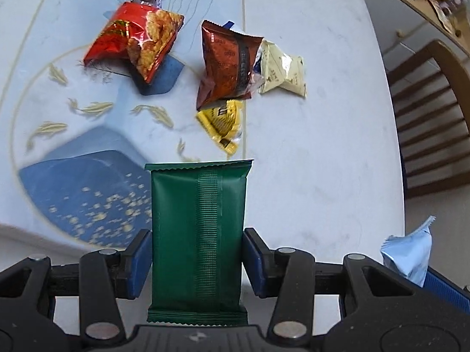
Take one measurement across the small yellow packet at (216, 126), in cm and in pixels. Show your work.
True size ~ 4.8 cm
Edges: (200, 124), (240, 129)
Size in the image = sqrt((240 - 200)**2 + (129 - 124)**2) = 40 px
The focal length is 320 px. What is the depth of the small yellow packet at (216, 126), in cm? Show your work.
Distance = focal length * true size / size in the image = 320 * 4.8 / 40 = 38.4 cm
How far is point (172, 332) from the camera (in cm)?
6.0
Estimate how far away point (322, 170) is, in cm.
41.3
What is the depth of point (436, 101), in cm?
81.4
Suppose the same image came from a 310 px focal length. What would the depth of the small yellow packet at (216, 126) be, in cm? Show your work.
Distance = focal length * true size / size in the image = 310 * 4.8 / 40 = 37.2 cm
